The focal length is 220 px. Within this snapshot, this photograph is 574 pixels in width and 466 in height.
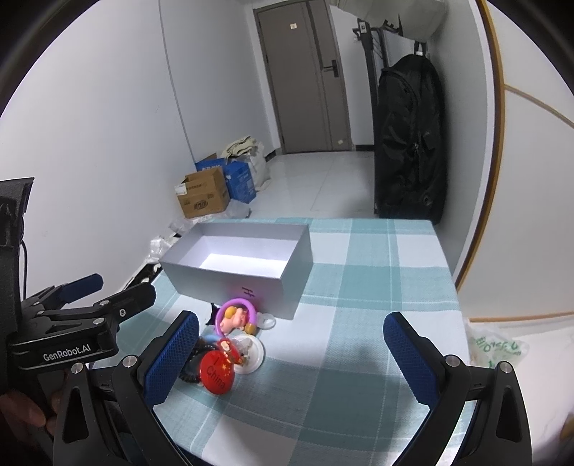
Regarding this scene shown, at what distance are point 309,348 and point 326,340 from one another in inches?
0.72

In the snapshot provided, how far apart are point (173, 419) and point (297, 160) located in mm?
2364

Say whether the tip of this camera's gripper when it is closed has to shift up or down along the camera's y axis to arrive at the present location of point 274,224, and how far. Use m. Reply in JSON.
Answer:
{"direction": "up", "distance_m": 0.067}

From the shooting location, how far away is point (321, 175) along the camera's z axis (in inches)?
68.31

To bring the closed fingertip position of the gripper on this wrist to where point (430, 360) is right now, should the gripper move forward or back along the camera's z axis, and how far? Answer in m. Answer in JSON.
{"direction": "back", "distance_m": 0.068}

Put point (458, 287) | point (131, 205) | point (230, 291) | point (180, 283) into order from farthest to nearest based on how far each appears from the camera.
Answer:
point (131, 205), point (458, 287), point (180, 283), point (230, 291)

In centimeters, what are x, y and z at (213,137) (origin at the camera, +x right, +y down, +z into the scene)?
(-59.7, -83.8, 144.6)

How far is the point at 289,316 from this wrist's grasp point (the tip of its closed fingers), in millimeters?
105

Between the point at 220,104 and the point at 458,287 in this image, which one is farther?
the point at 220,104

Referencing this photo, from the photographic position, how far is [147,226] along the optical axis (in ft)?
3.30

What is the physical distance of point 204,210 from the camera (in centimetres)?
117.1

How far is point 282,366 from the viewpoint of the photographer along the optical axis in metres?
0.19

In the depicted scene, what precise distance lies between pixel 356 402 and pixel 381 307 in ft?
0.35

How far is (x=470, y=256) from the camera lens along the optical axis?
13.01 inches

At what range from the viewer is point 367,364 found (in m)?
0.17

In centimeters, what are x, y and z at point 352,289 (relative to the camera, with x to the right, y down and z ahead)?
(7.1, 4.8, 25.1)

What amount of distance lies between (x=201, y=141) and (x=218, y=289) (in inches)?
57.61

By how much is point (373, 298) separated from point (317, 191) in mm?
1353

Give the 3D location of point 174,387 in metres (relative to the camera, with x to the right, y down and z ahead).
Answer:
(-0.122, 0.144, 0.172)

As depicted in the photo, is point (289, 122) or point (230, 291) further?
point (289, 122)

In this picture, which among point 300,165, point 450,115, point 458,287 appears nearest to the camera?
point 450,115

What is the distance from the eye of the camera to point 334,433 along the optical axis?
0.13 meters

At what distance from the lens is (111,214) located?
2.576ft

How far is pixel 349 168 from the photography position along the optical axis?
5.918ft

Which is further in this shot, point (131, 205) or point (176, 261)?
point (131, 205)

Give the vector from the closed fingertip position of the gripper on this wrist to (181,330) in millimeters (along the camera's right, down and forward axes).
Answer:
(-49, -1, -47)

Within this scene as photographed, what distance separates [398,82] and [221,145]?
1533mm
